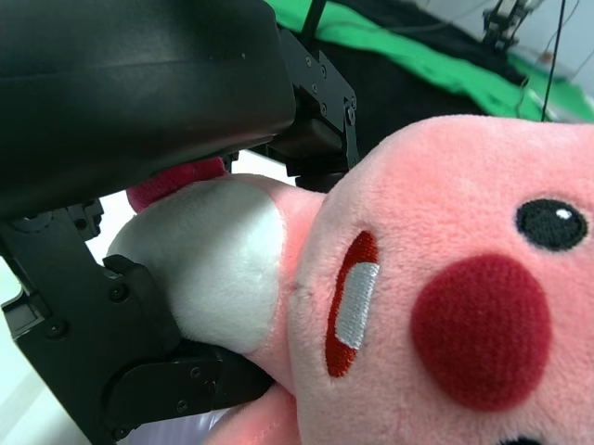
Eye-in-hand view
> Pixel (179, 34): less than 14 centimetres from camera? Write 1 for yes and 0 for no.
1
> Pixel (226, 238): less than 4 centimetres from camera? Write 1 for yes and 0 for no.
0
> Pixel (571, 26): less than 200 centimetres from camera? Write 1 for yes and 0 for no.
1
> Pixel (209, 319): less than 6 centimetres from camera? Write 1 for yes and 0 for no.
0
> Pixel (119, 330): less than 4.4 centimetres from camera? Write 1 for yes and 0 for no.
0
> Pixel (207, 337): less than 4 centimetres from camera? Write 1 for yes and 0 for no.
0
